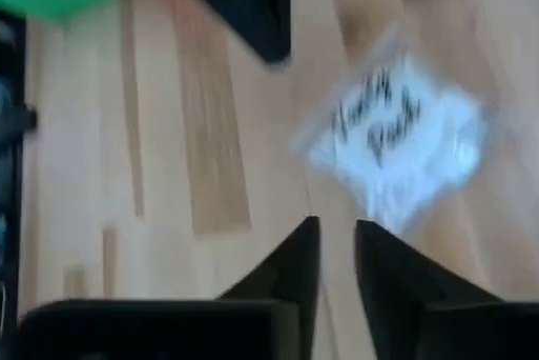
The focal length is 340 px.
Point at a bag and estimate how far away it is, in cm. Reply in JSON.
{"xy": [394, 135], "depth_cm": 19.3}
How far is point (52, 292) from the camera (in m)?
0.278
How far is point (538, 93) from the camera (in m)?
0.183
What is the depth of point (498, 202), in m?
0.179
